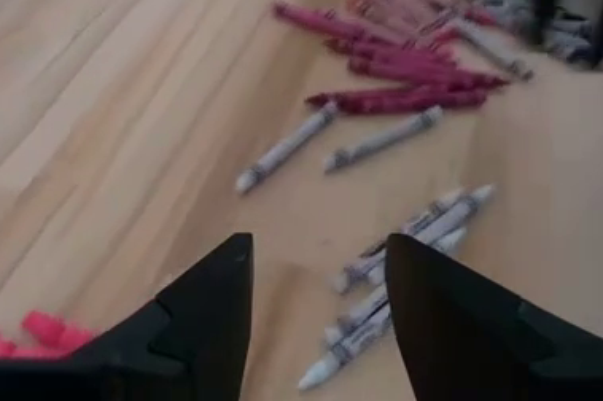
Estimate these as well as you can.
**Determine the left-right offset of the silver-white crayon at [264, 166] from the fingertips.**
left: 17 millimeters

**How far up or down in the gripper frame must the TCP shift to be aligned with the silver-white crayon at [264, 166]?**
down: 40 millimeters

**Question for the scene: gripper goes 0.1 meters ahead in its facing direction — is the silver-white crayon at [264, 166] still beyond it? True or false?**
true

